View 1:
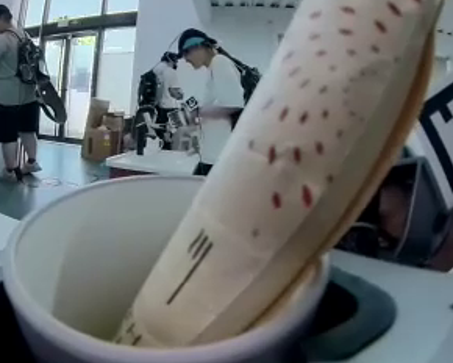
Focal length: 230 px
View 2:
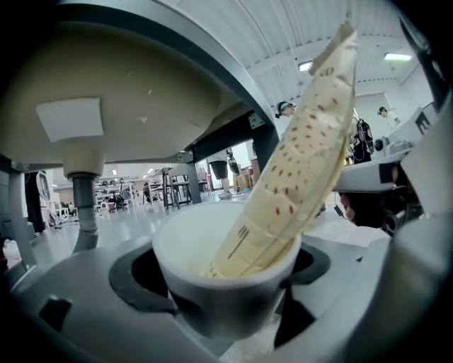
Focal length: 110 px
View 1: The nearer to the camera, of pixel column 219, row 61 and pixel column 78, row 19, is pixel column 219, row 61.
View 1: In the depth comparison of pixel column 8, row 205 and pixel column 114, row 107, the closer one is pixel column 8, row 205.
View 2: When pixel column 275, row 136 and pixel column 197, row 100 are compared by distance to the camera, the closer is pixel column 197, row 100.
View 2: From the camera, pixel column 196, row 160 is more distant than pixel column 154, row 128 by 0.9 feet.
